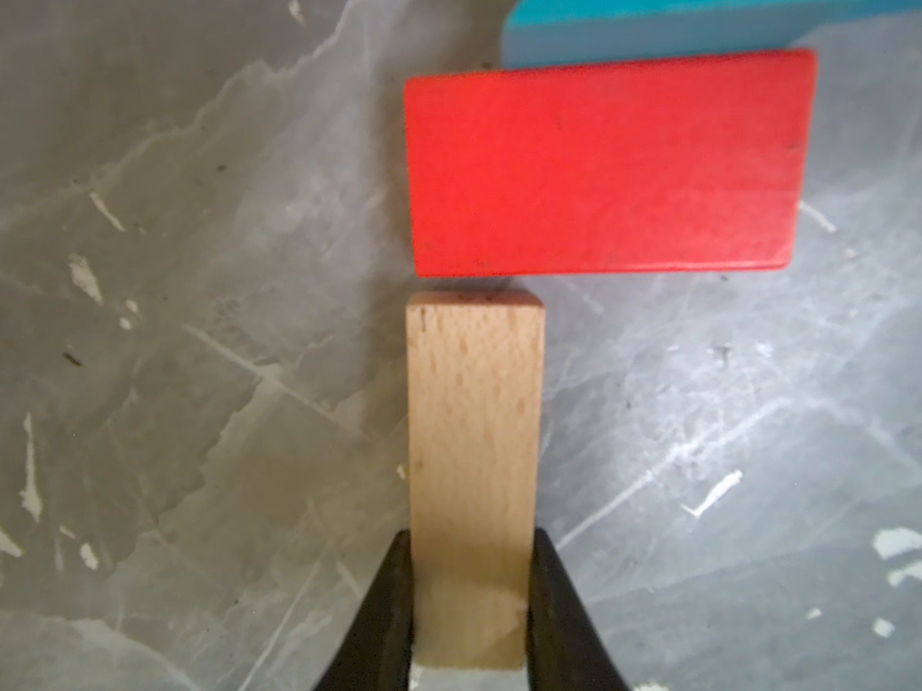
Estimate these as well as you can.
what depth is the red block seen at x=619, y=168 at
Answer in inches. Roughly 2.5in.
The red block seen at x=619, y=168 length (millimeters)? Maybe 60mm.
